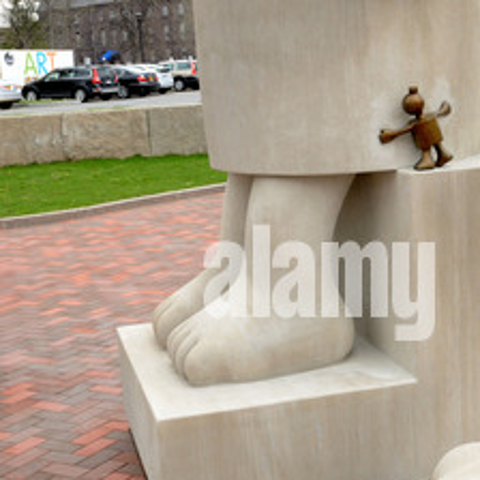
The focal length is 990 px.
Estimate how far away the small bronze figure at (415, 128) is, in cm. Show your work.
Edges: (382, 129), (440, 167)
True size: about 23.8 cm
Size in pixels = sqrt((440 - 382)^2 + (167 - 129)^2) = 69 px
Distance = focal length * true size / size in pixels = 990 * 23.8 / 69 = 341.5 cm
